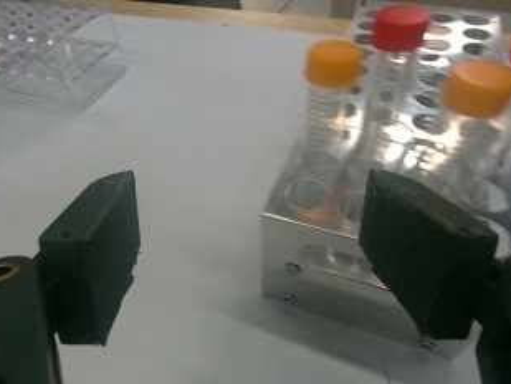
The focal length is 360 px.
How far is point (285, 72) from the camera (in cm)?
37.8
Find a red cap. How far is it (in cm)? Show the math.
Location: (401, 22)
Edges: (374, 28), (425, 28)
Span in the image = 425 - 374 = 51 px
True span: about 1.8 cm
Depth = focal length * true span / span in the image = 360 * 1.8 / 51 = 12.7 cm
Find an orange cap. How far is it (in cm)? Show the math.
Location: (334, 55)
Edges: (308, 63), (359, 63)
Span in the image = 359 - 308 = 51 px
True span: about 1.9 cm
Depth = focal length * true span / span in the image = 360 * 1.9 / 51 = 13.4 cm
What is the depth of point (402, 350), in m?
0.184
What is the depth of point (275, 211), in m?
0.157
